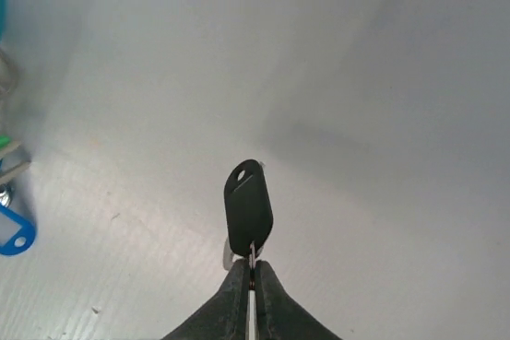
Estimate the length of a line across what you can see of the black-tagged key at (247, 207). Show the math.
True span ≈ 1.7 cm
Endpoints: (225, 210), (270, 205)
Apparent span = √((270 - 225)² + (210 - 205)²) = 45 px
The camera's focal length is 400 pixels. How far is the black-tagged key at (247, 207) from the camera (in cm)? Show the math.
Depth = focal length × true span / apparent span = 400 × 1.7 / 45 = 15.1 cm
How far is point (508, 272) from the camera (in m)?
0.226
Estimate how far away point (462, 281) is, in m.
0.228
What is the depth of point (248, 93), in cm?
19.2
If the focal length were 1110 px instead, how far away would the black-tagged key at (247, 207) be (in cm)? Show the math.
Depth = focal length × true span / apparent span = 1110 × 1.7 / 45 = 41.9 cm
